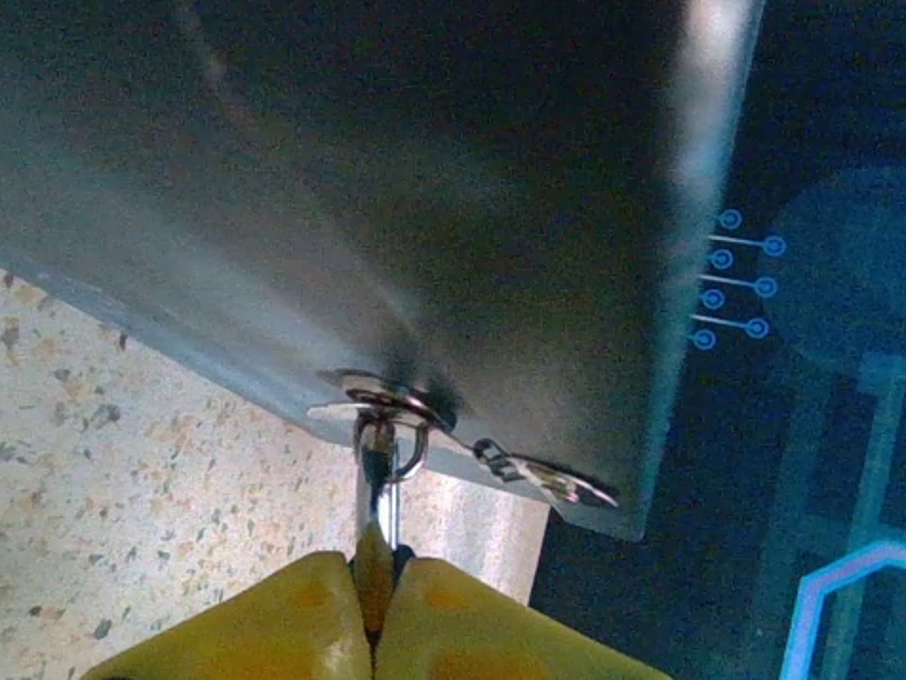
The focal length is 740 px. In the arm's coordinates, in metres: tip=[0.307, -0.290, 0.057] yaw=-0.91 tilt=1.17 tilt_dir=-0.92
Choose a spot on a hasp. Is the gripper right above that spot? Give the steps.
Hasp: at (393, 406)
Spot straight below the gripper: (90, 504)
Error right in the image ≈ 0.012 m
Error up in the image ≈ 0.021 m
Image right, in the arm's axes = (cos(yaw), sin(yaw)) = (cos(-0.91), sin(-0.91)) = (0.614, -0.790)
Image up, in the arm's axes = (-sin(yaw), cos(yaw)) = (0.790, 0.614)
Move = error right × image right + error up × image up = 0.012 × (0.614, -0.790) + 0.021 × (0.790, 0.614) = (0.024, 0.003) m
New position = tip + move = (0.307, -0.290) + (0.024, 0.003) = (0.331, -0.287) m
Length of the move = √(0.024² + 0.003²) = 0.024 m
Lined up (within 0.02 m)? 0.024 ≥ 0.02, so no
